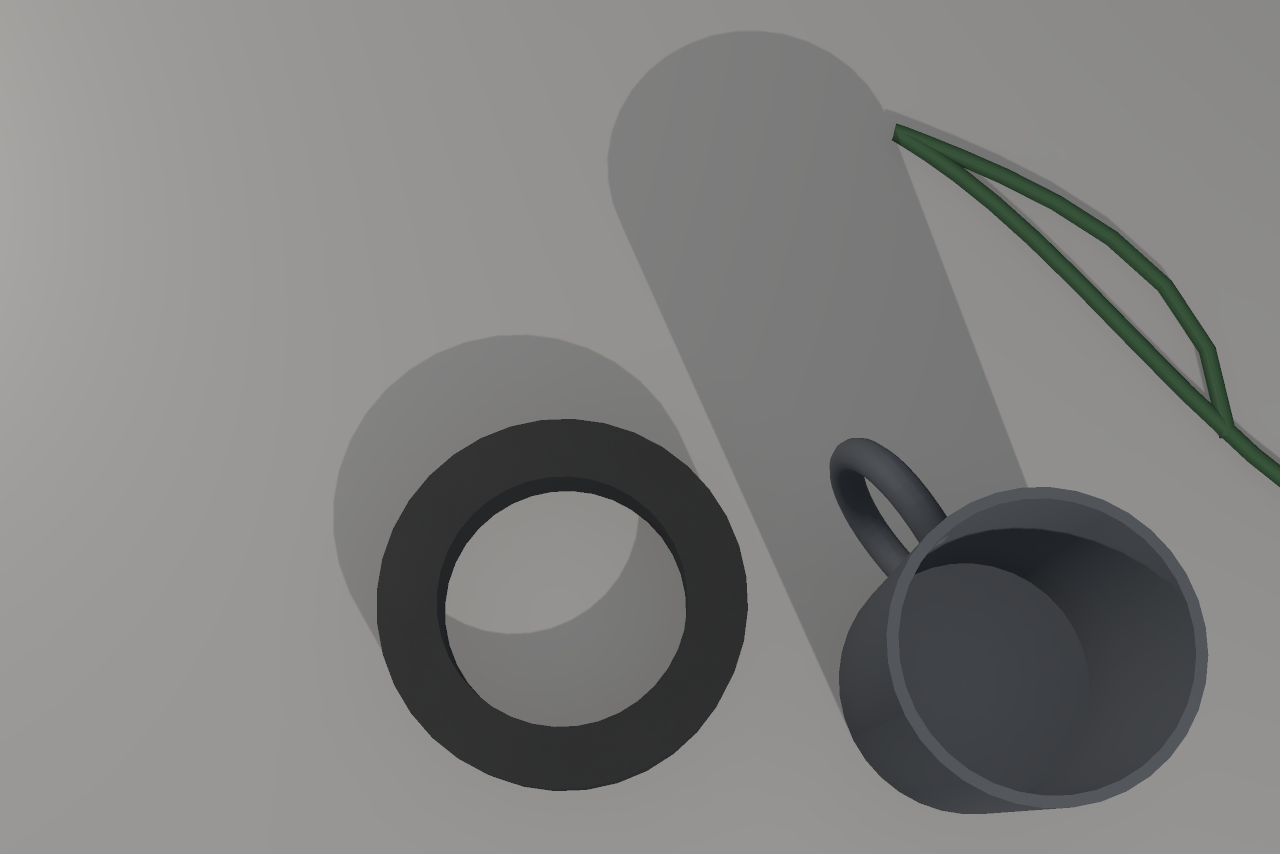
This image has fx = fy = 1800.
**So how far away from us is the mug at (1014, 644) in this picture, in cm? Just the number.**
55.9

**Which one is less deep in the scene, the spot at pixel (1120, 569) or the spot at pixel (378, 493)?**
spot at pixel (1120, 569)

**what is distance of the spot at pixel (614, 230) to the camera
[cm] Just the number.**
59.4

